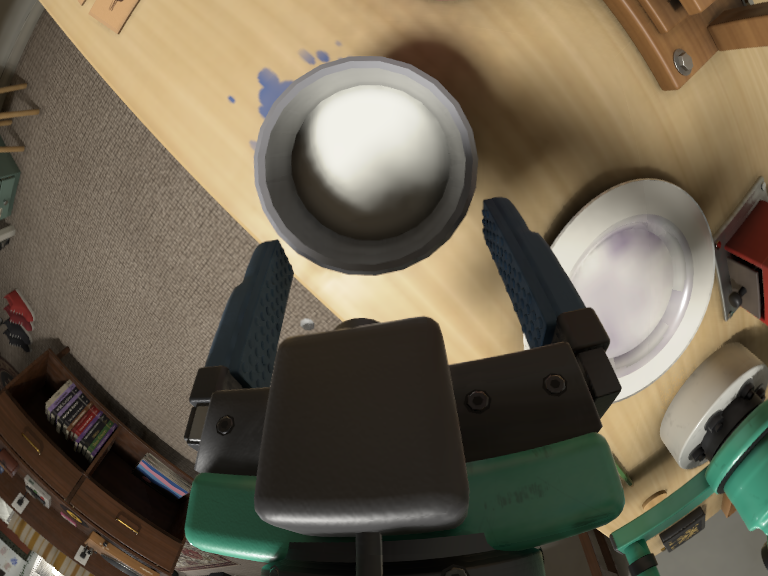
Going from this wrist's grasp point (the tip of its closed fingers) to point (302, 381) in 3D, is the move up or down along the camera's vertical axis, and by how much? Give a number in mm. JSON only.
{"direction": "down", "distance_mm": 32}

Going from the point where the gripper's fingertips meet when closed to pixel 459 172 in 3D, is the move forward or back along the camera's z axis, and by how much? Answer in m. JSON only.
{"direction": "back", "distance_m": 0.019}

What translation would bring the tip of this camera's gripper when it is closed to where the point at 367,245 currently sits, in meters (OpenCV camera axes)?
(-0.006, 0.003, 0.006)

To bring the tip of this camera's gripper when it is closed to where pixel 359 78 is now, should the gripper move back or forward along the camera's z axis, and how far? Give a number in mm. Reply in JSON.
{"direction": "back", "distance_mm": 24}

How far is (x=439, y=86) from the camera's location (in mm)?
88

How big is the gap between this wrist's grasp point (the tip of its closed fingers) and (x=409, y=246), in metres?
0.014

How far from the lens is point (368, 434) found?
3.7 centimetres

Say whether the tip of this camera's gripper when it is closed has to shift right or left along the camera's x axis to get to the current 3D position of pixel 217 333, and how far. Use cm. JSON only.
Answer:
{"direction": "left", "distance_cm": 4.9}

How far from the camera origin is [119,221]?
1038mm

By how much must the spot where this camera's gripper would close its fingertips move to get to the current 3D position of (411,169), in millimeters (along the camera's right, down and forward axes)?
(12, -27, 2)

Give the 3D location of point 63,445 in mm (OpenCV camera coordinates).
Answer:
(-1868, 918, 1189)

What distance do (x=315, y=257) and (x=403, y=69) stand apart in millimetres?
66

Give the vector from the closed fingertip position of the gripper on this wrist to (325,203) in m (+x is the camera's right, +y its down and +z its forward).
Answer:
(-0.023, -0.015, 0.008)

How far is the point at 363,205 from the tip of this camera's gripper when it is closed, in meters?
0.018

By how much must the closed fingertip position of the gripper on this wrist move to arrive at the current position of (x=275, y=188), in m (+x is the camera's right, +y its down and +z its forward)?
(-0.037, -0.015, -0.017)

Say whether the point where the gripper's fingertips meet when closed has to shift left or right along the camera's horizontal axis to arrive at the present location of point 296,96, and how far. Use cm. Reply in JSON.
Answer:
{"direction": "left", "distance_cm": 2.7}

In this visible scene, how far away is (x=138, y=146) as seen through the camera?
3.036 feet

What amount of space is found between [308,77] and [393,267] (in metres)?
0.067

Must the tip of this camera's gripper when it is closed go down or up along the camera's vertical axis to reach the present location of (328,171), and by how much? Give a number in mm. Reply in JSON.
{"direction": "up", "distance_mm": 27}

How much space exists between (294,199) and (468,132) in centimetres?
7.0
